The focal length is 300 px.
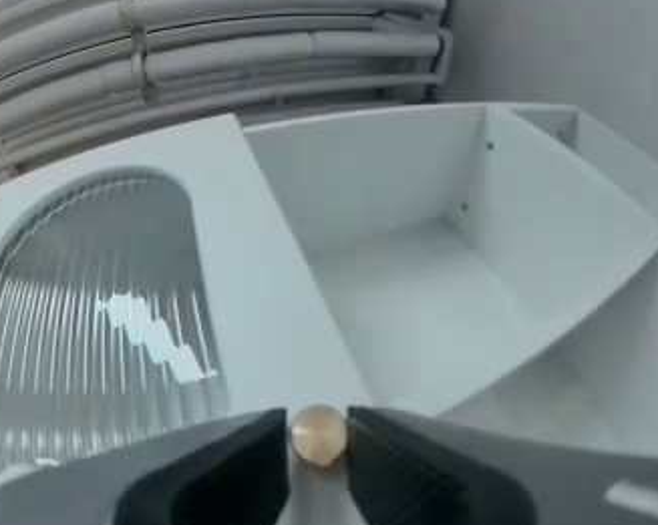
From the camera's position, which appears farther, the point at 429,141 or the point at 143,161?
the point at 429,141

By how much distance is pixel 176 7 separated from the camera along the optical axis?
59.6cm

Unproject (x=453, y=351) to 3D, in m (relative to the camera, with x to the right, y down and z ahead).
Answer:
(0.189, 0.133, 0.437)

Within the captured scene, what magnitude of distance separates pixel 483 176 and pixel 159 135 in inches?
20.13

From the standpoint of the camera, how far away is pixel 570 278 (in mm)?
401

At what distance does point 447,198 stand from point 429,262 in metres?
0.14

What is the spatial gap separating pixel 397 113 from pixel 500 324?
1.214 feet

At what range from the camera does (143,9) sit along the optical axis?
0.56 metres

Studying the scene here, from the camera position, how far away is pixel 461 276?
20.85 inches

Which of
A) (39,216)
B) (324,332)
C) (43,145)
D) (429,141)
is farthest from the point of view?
(43,145)

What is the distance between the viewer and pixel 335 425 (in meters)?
0.11

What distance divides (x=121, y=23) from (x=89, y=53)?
5.89 inches

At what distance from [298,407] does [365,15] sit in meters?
1.43

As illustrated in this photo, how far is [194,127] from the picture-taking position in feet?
0.99

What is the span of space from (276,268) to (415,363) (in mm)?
322

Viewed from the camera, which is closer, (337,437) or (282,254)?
(337,437)

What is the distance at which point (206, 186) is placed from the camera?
22.9 centimetres

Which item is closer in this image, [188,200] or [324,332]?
[324,332]

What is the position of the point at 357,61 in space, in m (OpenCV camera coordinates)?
(0.112, -0.723, 0.979)

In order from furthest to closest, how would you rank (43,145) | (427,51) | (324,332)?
(427,51) > (43,145) > (324,332)

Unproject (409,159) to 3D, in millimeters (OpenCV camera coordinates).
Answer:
(133, -168, 480)

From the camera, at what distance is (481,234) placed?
549mm

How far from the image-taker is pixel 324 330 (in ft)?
0.51
